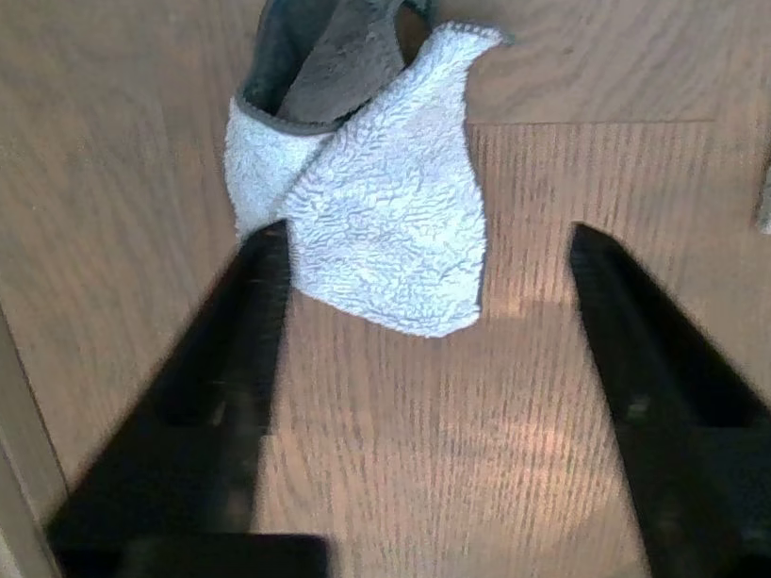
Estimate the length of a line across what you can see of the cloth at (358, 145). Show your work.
Real span ~ 10.4 cm
Edges: (226, 133), (467, 155)
Apparent span = sqrt((467 - 226)**2 + (155 - 133)**2) = 242 px
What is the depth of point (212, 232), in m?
0.312
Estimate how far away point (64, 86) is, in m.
0.280
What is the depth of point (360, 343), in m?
0.342
